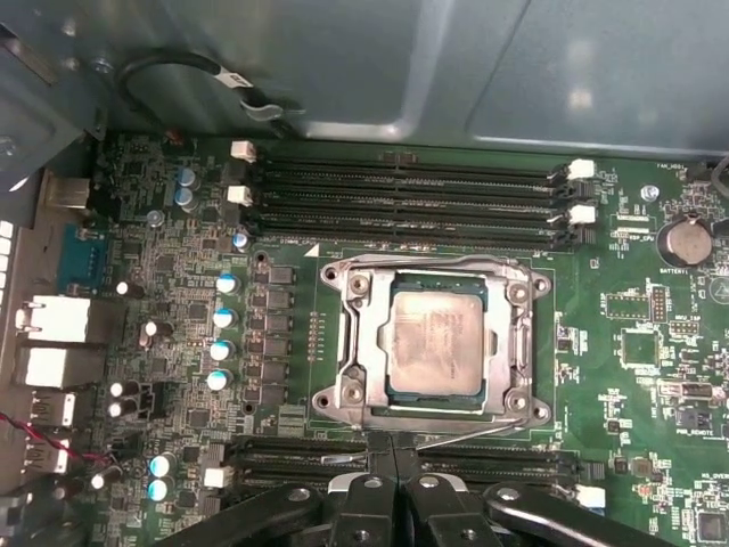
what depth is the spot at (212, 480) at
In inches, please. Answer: about 6.8 in
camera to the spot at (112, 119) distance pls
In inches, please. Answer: about 7.8 in
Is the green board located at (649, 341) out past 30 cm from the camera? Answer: no
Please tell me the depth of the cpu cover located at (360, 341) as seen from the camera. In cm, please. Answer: about 19.3 cm
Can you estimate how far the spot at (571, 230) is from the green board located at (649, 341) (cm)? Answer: about 6.3 cm
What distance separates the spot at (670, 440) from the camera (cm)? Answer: about 19.5 cm
